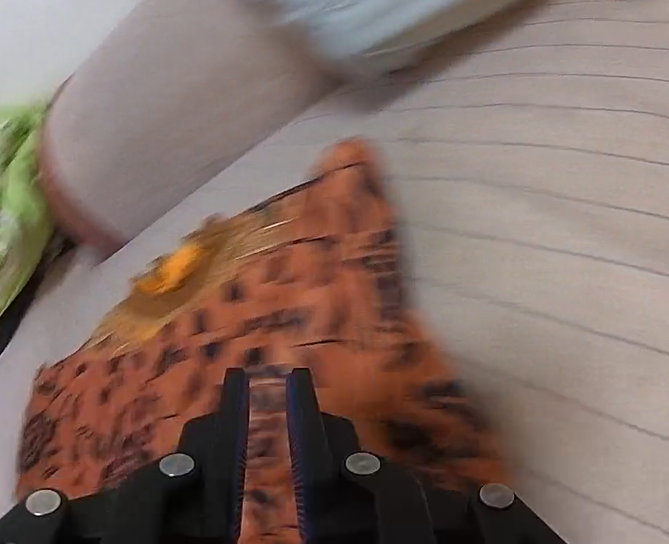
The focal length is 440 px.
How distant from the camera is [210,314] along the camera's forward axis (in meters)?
0.318

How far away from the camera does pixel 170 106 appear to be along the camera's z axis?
46.4 cm

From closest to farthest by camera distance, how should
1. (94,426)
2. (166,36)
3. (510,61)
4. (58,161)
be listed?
(510,61)
(94,426)
(166,36)
(58,161)

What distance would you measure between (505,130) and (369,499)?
0.255m

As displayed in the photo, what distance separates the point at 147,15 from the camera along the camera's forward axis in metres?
0.448

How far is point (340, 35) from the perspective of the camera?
280 millimetres

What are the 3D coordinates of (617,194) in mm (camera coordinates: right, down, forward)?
(153, -39, 194)

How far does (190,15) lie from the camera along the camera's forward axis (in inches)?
16.43

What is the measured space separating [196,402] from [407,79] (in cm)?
31.7

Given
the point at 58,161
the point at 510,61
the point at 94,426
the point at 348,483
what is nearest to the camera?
the point at 348,483

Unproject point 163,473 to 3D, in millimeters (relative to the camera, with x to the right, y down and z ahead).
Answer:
(-31, 38, 71)

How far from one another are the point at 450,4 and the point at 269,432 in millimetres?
305

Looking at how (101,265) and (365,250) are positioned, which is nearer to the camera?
(365,250)

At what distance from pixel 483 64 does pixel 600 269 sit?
202mm

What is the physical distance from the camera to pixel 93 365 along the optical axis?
379 millimetres

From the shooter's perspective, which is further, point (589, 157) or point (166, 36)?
point (166, 36)

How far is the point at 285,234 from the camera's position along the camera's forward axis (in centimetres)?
32.1

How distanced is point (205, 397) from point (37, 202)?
498 millimetres

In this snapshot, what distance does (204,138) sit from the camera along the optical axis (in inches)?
19.31

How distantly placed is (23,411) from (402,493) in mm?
627

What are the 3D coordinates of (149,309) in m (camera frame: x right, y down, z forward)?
(-0.174, 0.037, 0.385)

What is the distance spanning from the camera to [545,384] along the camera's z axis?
176 millimetres

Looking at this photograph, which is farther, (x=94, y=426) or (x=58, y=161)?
(x=58, y=161)
